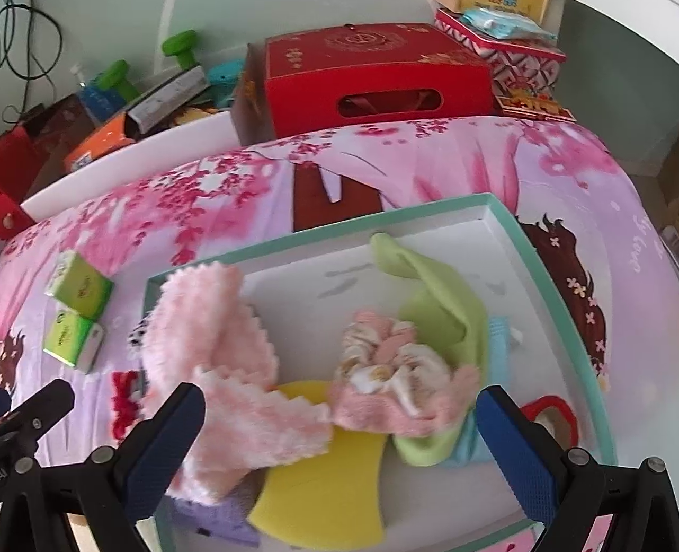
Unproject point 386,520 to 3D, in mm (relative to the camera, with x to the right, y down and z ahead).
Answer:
(29, 148, 156)

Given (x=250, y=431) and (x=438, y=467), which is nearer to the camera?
(x=250, y=431)

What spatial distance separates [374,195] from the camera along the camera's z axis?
0.29 m

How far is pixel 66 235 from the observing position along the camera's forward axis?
31.8 cm

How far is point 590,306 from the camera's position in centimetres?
20.8

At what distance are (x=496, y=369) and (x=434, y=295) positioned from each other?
0.06 metres

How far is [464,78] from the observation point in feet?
1.28

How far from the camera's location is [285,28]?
496 millimetres

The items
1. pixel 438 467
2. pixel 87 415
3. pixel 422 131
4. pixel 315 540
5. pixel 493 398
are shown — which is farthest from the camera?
pixel 422 131

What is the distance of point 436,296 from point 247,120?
0.38 meters

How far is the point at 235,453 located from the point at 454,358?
0.398ft

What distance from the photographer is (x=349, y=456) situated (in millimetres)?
153

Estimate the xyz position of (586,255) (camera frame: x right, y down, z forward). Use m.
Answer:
(0.223, -0.021, 0.232)

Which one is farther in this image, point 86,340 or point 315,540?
point 86,340

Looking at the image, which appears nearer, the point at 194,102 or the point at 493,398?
the point at 493,398

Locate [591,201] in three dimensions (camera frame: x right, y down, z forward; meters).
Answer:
(0.269, -0.083, 0.265)

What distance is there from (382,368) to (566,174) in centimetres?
31.6

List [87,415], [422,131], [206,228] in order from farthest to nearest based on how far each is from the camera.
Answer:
1. [422,131]
2. [206,228]
3. [87,415]

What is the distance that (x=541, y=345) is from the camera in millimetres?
201

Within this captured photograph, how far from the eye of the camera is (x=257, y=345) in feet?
0.59

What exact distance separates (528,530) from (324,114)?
49.0 centimetres

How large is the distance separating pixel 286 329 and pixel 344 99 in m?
0.33

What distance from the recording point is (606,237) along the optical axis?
24.1 centimetres
